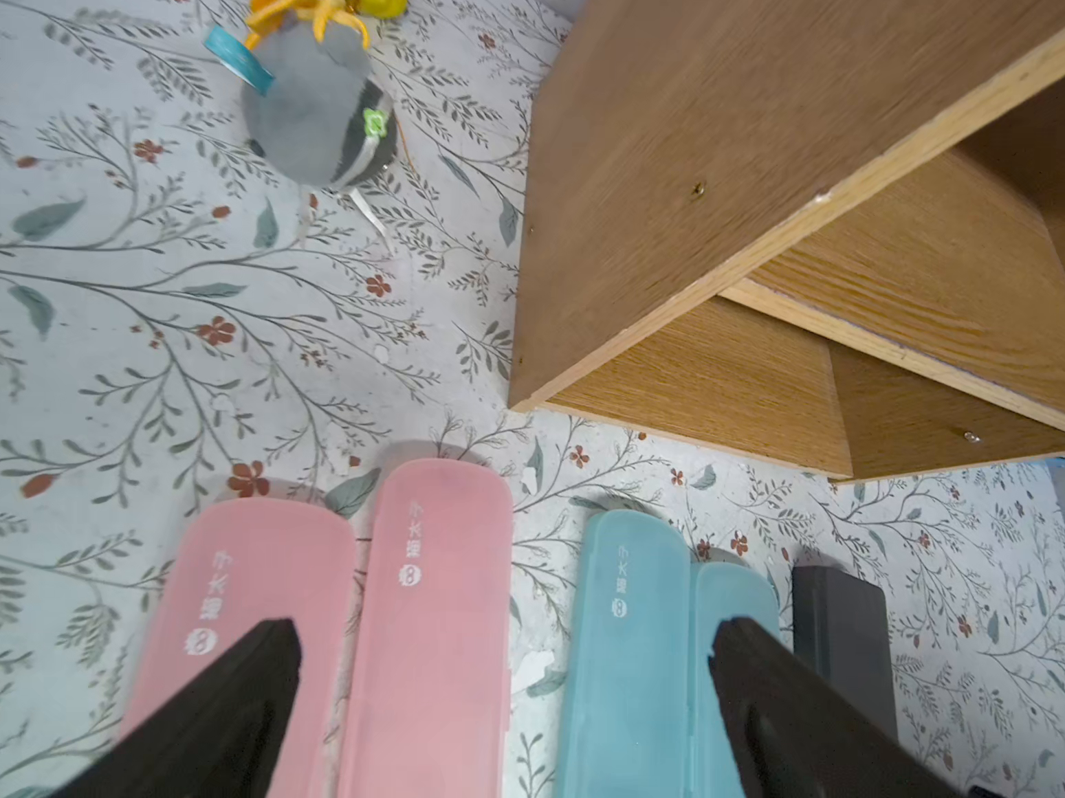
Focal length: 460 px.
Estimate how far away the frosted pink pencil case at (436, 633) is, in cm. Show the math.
Actual span ≈ 7.2 cm
Opposite edges: (361, 625), (506, 641)
Span in the image = √((506 - 361)² + (641 - 625)²) = 146 px
Distance from the camera = focal length × actual span / span in the image = 460 × 7.2 / 146 = 22.7 cm
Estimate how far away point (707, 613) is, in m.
0.293
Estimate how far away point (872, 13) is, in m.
0.116
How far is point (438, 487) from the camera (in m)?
0.241
